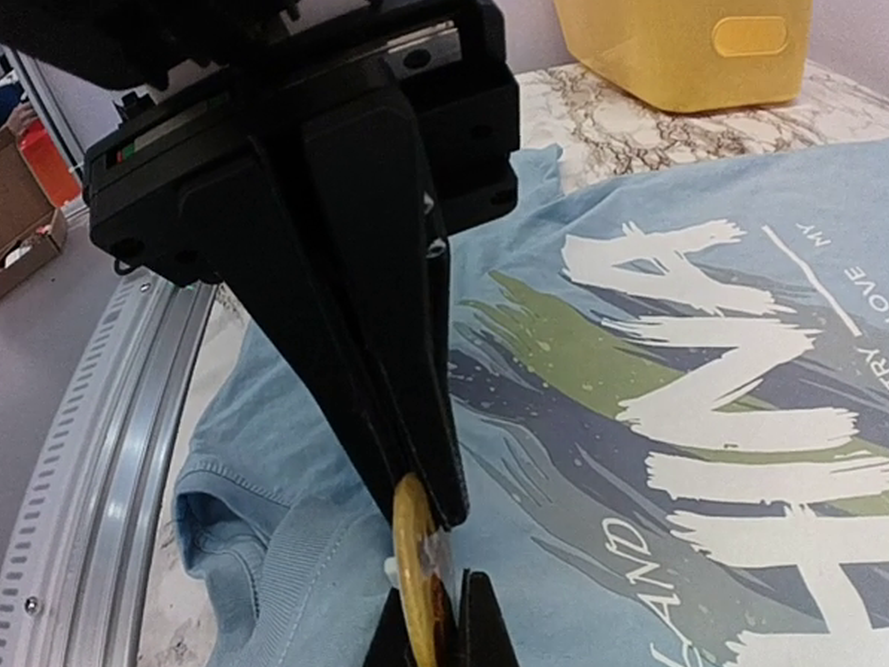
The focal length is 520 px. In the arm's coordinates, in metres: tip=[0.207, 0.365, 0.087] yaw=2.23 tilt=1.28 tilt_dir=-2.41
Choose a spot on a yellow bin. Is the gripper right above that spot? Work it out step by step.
Yellow bin: at (685, 51)
Where the gripper would land: (425, 607)
Offset right in the picture: about 0.224 m
Offset up in the picture: about 0.376 m
Picture right, in the arm's axes = (cos(yaw), sin(yaw)) = (cos(2.23), sin(2.23)) = (-0.612, 0.790)
Picture up, in the arm's axes = (-sin(yaw), cos(yaw)) = (-0.790, -0.612)
Move = offset right * picture right + offset up * picture up = 0.224 * (-0.612, 0.790) + 0.376 * (-0.790, -0.612) = (-0.434, -0.053) m
Goal = tip + move = (0.207, 0.365) + (-0.434, -0.053) = (-0.227, 0.312) m
Distance to move = sqrt((-0.434)^2 + (-0.053)^2) = 0.437 m
Lined up (within 0.02 m)? 0.437 >= 0.02, so no
